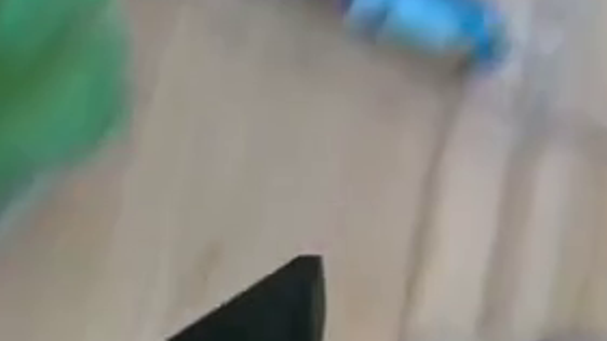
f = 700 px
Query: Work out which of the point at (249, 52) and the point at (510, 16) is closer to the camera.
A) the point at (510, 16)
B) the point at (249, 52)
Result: B) the point at (249, 52)
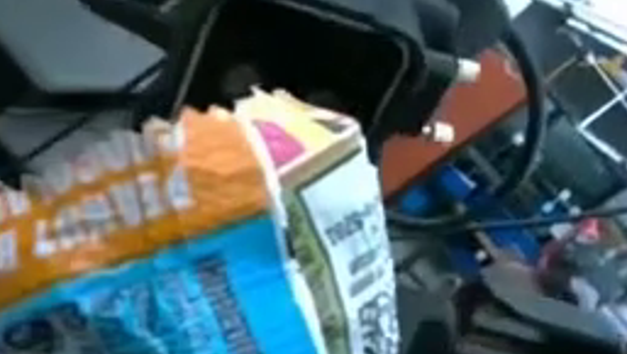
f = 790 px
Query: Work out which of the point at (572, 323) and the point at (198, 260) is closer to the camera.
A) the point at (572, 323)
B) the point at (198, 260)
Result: B) the point at (198, 260)
